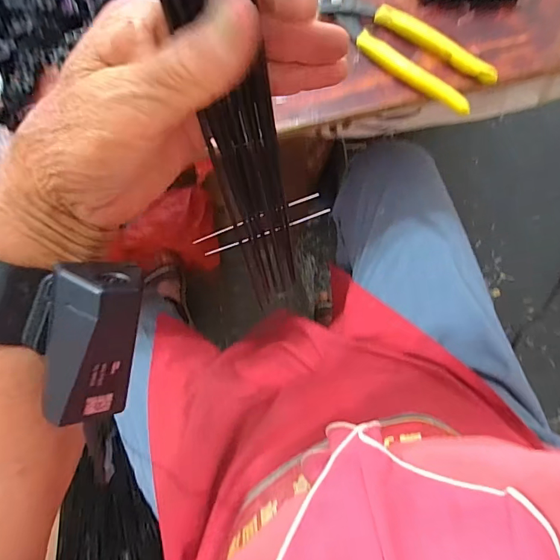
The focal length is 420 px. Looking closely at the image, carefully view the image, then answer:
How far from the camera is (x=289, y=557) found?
0.198m

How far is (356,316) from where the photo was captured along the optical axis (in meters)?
0.472

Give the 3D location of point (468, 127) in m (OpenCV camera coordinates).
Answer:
(0.475, -0.385, 0.997)

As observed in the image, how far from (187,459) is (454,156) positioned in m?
0.939

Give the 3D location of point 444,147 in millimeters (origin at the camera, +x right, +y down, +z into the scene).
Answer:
(425, -341, 1029)

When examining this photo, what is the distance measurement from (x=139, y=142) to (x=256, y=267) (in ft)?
2.963

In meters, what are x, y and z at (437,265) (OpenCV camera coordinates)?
(0.171, -0.016, 0.435)

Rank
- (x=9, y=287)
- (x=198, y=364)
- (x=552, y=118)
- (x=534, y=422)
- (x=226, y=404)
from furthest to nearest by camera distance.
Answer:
1. (x=552, y=118)
2. (x=198, y=364)
3. (x=226, y=404)
4. (x=534, y=422)
5. (x=9, y=287)

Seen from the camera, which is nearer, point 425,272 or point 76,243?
point 76,243

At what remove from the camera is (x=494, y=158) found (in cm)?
98.3

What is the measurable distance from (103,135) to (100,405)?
11.5 cm

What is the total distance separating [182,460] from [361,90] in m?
0.397

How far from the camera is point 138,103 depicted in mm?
148

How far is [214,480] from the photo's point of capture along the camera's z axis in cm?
41.3

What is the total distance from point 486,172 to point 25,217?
3.453ft

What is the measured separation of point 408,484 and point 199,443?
11.48 inches

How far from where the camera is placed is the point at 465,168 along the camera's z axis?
3.329 ft

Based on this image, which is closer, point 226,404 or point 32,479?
point 32,479

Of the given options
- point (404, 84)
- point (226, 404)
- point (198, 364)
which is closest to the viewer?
point (404, 84)

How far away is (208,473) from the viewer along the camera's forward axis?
421 millimetres

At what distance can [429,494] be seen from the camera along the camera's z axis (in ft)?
0.646

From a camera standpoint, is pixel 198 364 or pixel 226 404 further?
pixel 198 364

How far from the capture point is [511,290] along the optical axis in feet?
3.149
